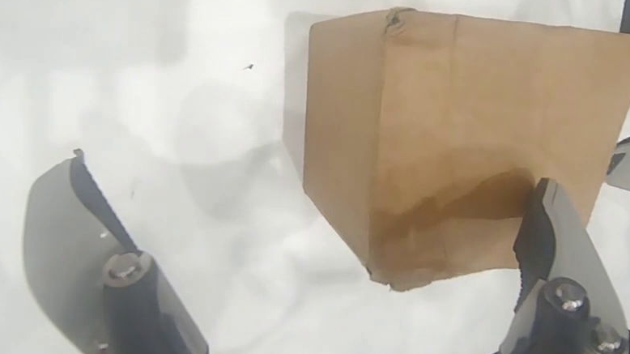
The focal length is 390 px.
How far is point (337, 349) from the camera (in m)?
0.222
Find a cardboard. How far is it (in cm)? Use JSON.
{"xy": [435, 120], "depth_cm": 10.8}
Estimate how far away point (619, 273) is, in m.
0.304
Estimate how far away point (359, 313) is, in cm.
22.1
